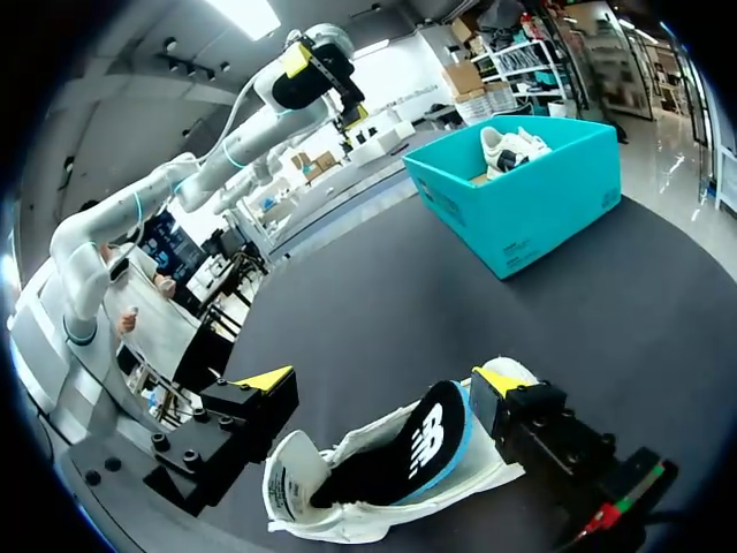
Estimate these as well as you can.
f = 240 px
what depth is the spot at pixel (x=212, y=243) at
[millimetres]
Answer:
4097 millimetres
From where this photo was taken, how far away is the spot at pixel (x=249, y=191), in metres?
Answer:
1.536 metres
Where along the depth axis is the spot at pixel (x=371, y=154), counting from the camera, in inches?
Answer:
66.0 inches
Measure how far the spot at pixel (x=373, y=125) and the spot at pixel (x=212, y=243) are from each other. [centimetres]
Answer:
391.5 centimetres
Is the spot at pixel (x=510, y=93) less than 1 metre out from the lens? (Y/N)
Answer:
N
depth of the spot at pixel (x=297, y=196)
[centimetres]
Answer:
380.1 centimetres
